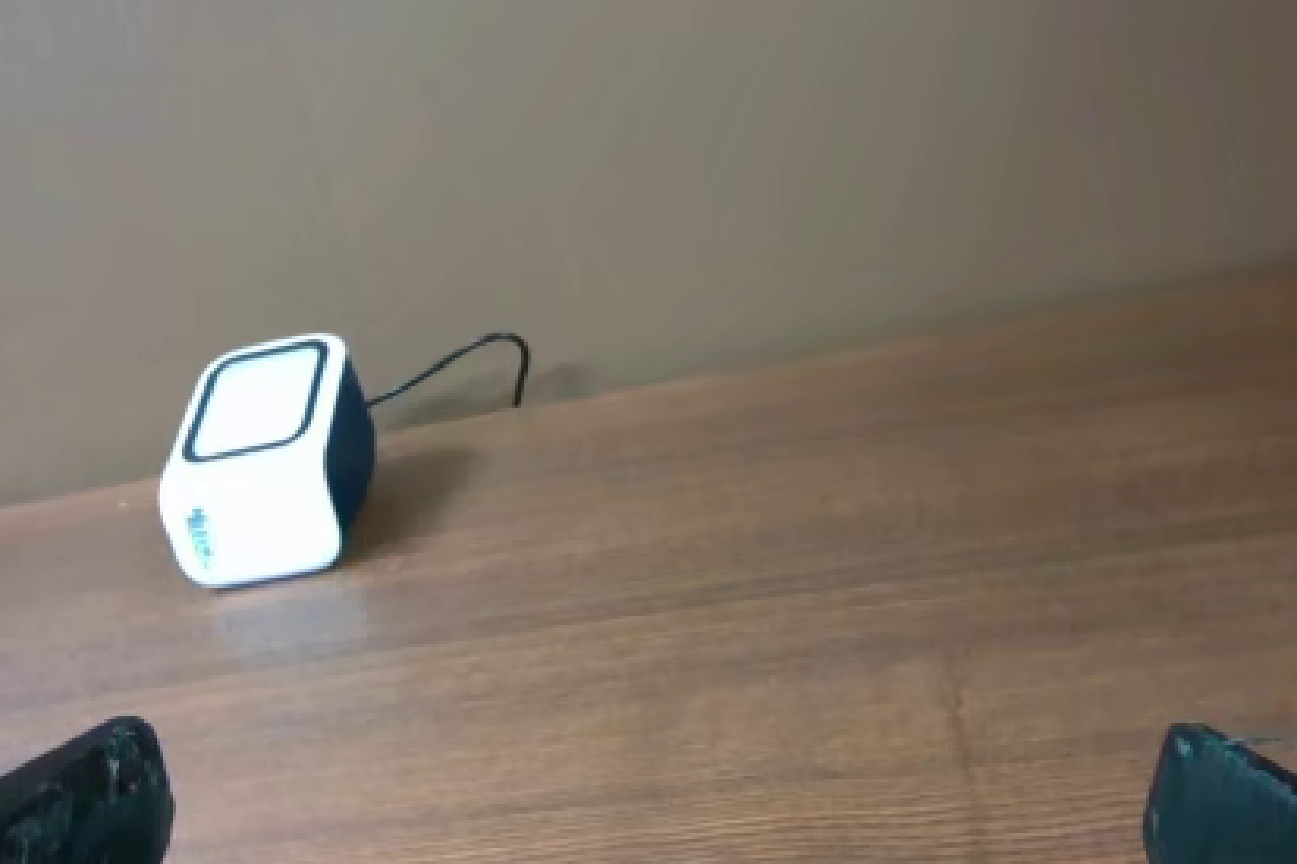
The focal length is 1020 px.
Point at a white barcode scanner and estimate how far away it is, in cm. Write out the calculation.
Pixel: (274, 447)
Edges: (164, 479), (371, 442)
Size in pixels = √((371 − 164)² + (479 − 442)²) = 210 px
Physical size ≈ 10.7 cm
Depth = focal length × physical size / size in pixels = 1020 × 10.7 / 210 = 52.0 cm
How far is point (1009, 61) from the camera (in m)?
0.57
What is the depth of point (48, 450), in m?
0.70
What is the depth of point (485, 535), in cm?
51.6
